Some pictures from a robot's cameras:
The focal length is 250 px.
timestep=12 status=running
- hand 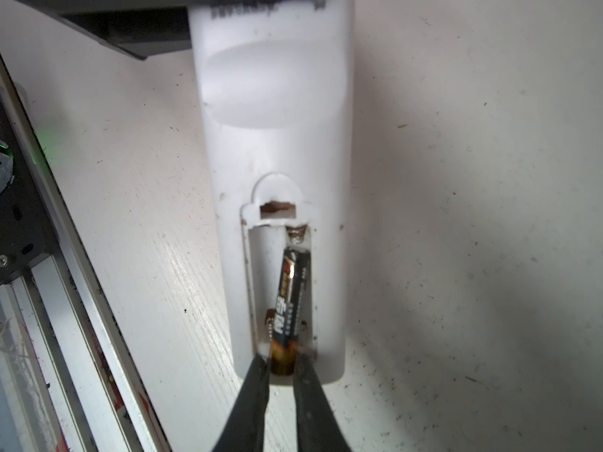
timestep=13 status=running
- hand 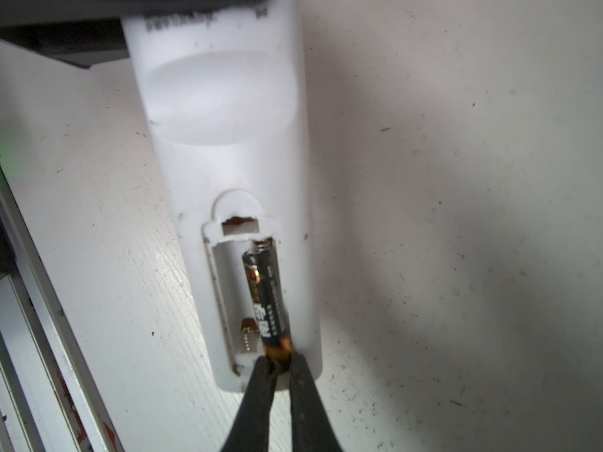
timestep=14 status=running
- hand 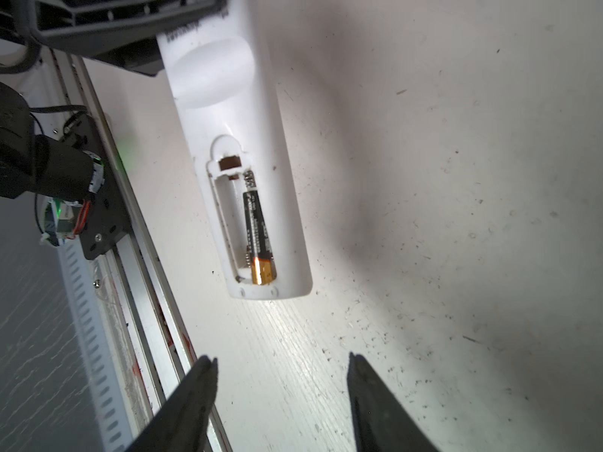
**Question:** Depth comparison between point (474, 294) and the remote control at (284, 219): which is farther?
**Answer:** Point (474, 294)

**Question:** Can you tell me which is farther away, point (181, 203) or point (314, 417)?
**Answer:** Point (181, 203)

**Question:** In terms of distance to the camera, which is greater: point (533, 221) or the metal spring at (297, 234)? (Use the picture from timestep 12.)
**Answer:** Point (533, 221)

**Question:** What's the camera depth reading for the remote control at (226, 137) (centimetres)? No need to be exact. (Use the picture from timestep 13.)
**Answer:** About 7 cm

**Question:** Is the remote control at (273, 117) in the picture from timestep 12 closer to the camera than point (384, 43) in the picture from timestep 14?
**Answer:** Yes

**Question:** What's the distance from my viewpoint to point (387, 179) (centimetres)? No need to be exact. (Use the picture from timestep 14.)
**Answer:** About 22 cm

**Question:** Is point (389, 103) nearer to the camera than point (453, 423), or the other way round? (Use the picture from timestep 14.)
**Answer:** Point (453, 423)

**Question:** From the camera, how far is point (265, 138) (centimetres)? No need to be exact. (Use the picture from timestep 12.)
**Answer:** About 8 cm

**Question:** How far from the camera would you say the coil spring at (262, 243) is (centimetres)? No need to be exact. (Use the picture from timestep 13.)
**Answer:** About 9 cm

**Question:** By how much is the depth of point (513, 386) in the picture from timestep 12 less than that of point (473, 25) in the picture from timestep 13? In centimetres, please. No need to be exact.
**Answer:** 4 cm

